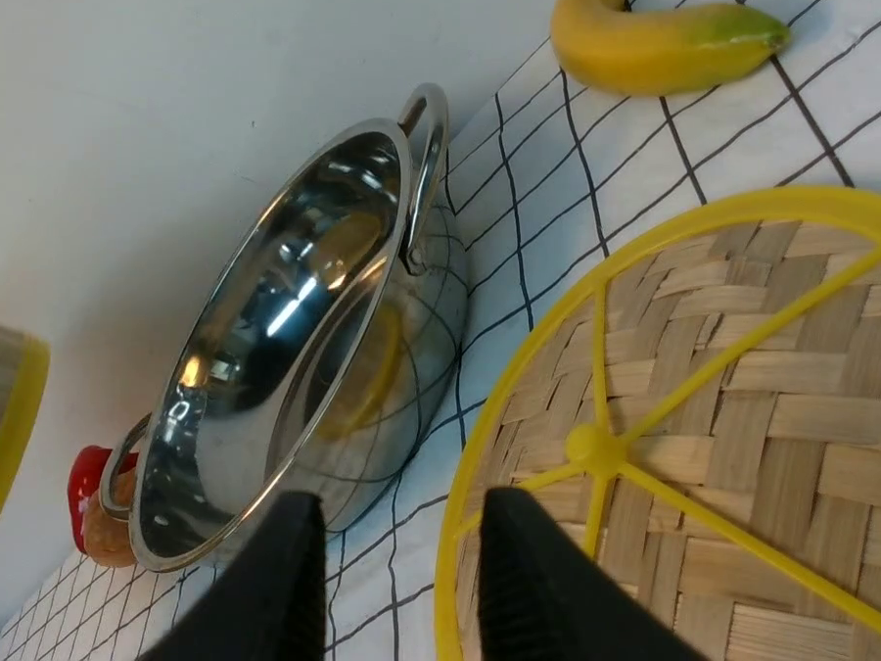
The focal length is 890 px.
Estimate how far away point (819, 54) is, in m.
0.335
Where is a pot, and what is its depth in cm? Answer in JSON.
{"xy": [313, 370], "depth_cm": 58.3}
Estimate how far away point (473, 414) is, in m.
0.411
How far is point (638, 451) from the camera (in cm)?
28.5
